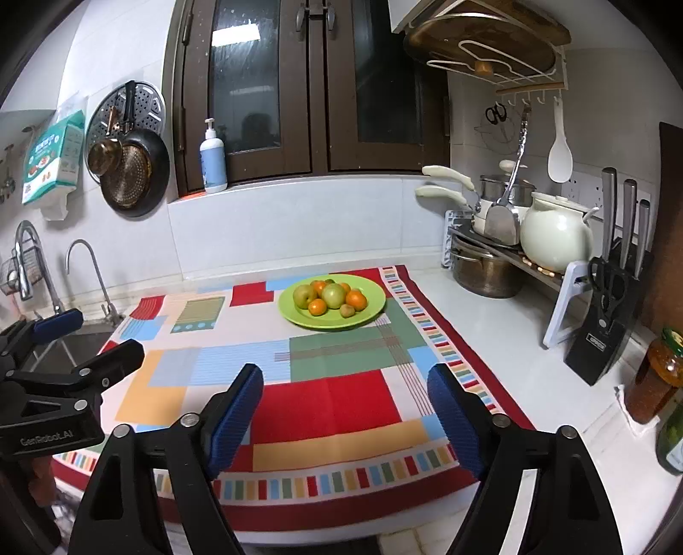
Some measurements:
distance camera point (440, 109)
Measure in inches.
23.0 in

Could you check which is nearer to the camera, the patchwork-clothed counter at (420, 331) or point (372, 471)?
point (372, 471)

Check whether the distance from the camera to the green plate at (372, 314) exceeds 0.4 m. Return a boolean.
true

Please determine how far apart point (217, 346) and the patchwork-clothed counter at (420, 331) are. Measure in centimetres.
37.2 cm

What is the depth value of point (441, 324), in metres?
0.476 m

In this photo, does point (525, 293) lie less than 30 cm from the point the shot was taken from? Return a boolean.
false

